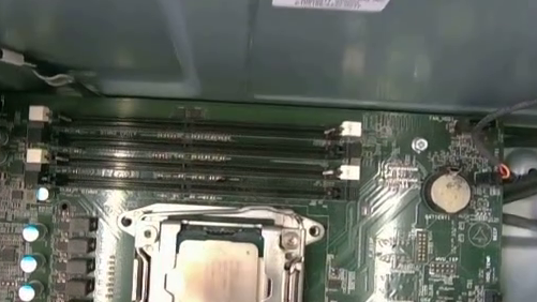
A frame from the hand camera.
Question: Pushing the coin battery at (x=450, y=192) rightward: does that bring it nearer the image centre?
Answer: No.

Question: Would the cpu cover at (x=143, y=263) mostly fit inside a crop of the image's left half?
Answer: Yes.

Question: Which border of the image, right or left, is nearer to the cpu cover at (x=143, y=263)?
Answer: Left.

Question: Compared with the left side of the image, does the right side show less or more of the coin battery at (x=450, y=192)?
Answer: More.

